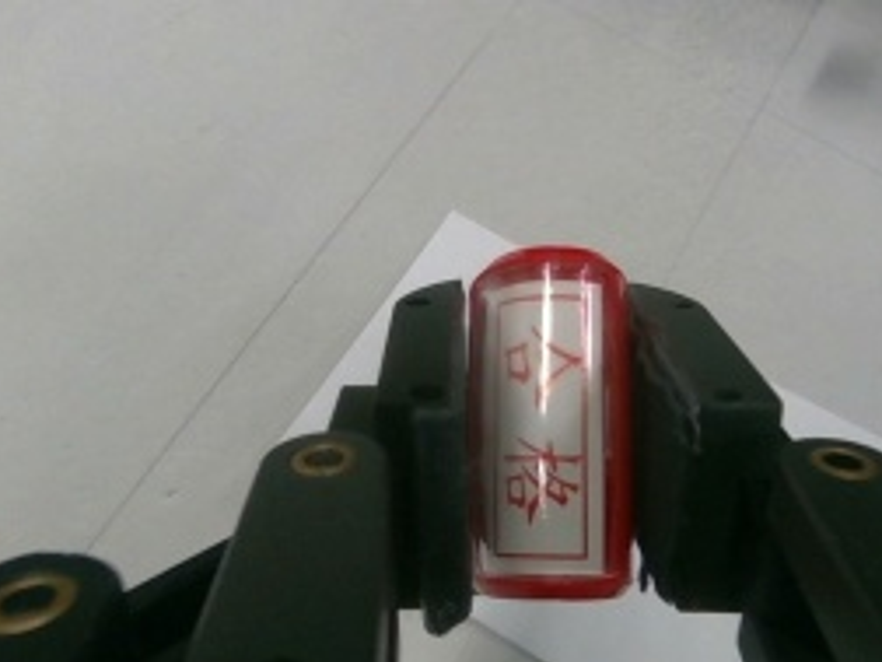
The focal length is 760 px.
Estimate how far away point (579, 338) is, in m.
0.10
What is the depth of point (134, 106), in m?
0.23
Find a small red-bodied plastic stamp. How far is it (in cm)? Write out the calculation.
Pixel: (547, 422)
Endpoints: (549, 246), (549, 597)
Apparent span = 597 - 246 = 351 px
True span ≈ 4.7 cm
Depth = focal length × true span / apparent span = 760 × 4.7 / 351 = 10.2 cm
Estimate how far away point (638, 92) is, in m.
0.26
